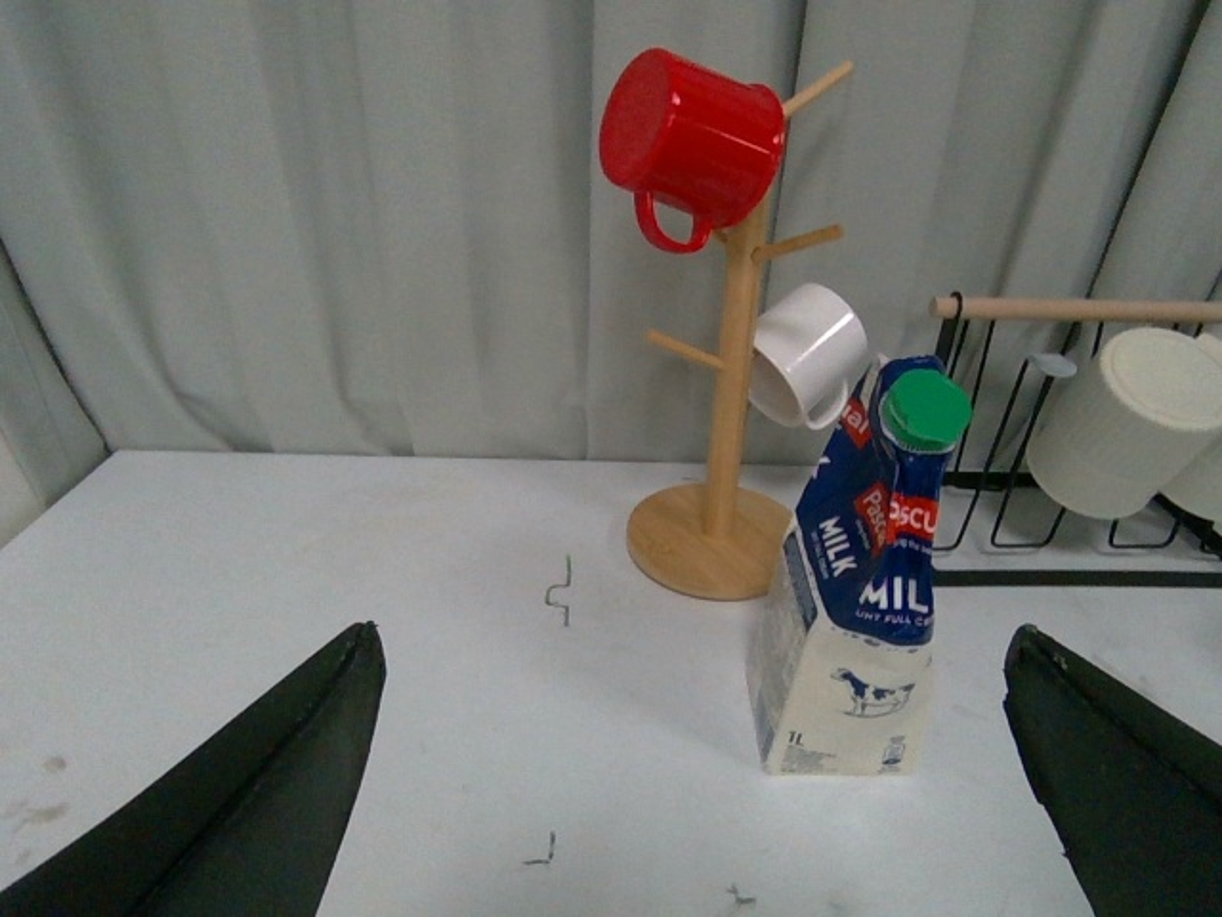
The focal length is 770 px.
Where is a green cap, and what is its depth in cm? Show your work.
Location: (927, 409)
Edge pixels: (890, 388), (960, 434)
Span in the image = √((960 - 890)² + (434 - 388)²) = 84 px
Real span ≈ 3.1 cm
Distance = focal length × real span / span in the image = 770 × 3.1 / 84 = 28.4 cm
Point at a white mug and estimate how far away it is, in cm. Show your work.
Location: (1127, 425)
Edge pixels: (1083, 373), (1177, 474)
Span in the image = √((1177 - 1083)² + (474 - 373)²) = 138 px
Real span ≈ 7.7 cm
Distance = focal length × real span / span in the image = 770 × 7.7 / 138 = 43.0 cm
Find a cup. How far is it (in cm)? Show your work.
Location: (690, 134)
Edge pixels: (653, 243), (715, 73)
Span in the image = √((715 - 653)² + (243 - 73)²) = 181 px
Real span ≈ 8.2 cm
Distance = focal length × real span / span in the image = 770 × 8.2 / 181 = 34.9 cm
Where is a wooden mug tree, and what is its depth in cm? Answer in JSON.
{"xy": [707, 539], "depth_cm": 52.5}
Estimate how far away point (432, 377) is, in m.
0.579
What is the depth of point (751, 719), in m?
0.412
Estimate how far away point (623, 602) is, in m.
0.490
